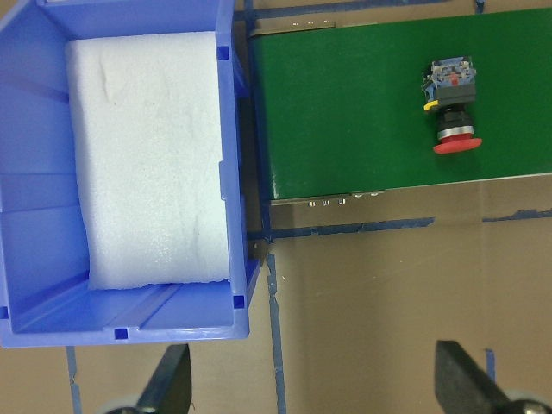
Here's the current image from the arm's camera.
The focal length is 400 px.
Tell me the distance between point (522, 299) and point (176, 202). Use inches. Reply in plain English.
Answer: About 16.0 inches.
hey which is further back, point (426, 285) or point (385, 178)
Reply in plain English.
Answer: Point (426, 285) is further away.
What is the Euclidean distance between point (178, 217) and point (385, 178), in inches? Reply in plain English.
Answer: I'd say 8.7 inches.
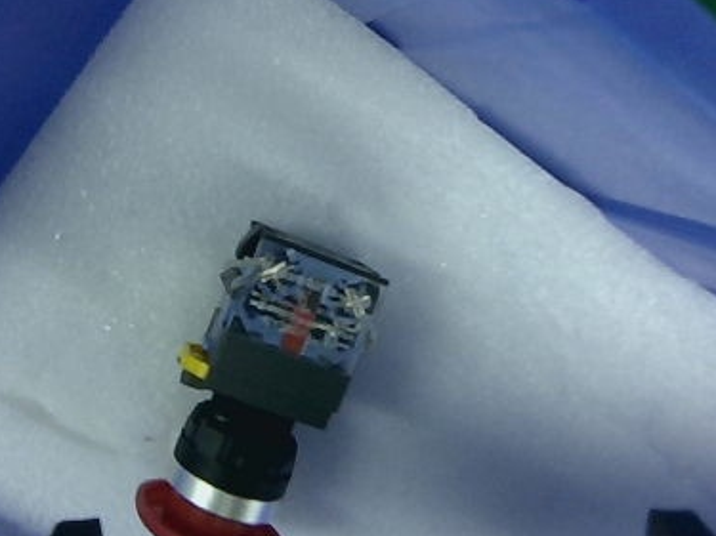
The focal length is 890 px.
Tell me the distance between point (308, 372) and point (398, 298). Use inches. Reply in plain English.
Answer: About 1.9 inches.
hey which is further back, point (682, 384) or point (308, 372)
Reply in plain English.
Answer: Point (682, 384) is further away.
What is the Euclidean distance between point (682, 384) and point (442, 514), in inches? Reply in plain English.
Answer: I'd say 3.6 inches.
